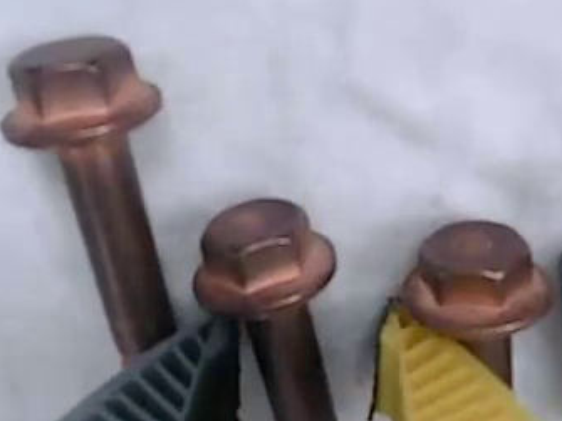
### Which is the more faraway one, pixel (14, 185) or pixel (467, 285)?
Pixel (14, 185)

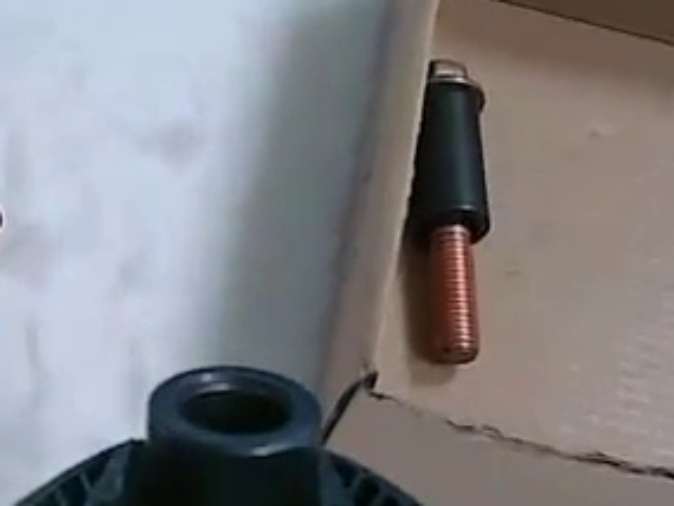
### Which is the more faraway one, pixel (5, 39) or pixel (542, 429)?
Pixel (5, 39)

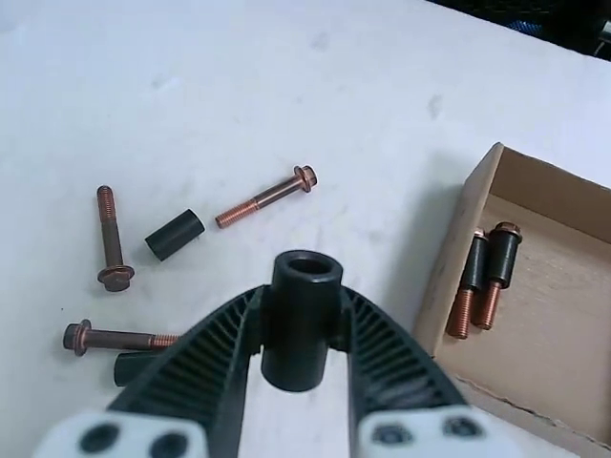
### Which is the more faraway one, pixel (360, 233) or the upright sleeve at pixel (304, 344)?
Pixel (360, 233)

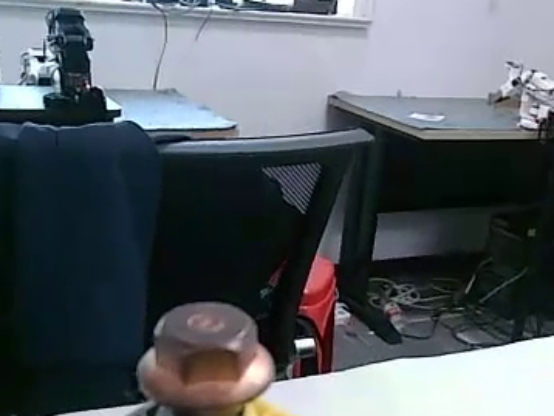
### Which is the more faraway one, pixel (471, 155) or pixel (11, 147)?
Pixel (471, 155)

